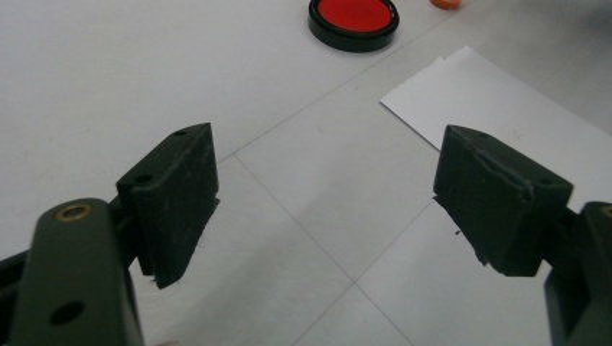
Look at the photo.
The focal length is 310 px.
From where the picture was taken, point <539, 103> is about 217 millimetres away.
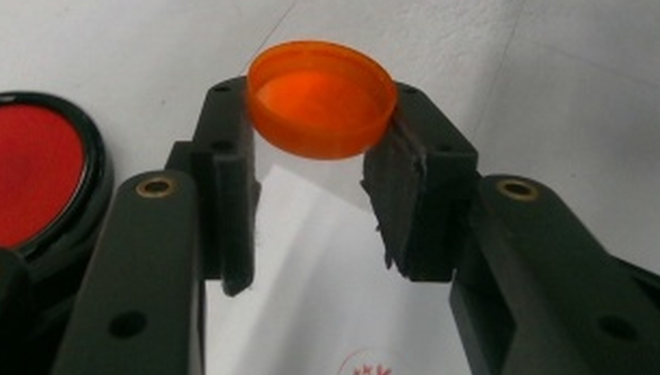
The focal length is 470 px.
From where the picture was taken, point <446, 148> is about 83 millimetres away.
